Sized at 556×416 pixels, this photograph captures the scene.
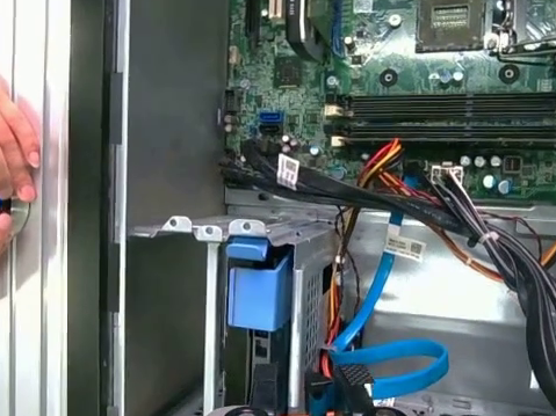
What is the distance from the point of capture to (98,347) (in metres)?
0.205

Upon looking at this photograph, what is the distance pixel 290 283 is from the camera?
0.681 feet

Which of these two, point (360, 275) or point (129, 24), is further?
point (360, 275)

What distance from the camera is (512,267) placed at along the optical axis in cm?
23.3

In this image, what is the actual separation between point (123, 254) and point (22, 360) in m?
0.332

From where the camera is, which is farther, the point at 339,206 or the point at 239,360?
the point at 339,206

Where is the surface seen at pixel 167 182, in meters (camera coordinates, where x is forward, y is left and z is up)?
(0.258, 0.062, 0.014)

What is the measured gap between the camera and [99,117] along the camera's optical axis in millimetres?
200

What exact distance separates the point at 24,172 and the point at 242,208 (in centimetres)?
21.4

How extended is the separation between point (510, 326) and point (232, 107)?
24.8cm

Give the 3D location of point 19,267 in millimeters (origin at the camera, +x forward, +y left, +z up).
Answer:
(448, 253, -58)

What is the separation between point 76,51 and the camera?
20.2cm

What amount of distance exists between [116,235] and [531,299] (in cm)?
19.8

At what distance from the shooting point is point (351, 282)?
1.049 ft

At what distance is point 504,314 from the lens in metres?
0.311

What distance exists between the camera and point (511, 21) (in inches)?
11.16

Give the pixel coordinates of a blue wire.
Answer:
(411, 381)

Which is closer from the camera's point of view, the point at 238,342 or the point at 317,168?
the point at 238,342
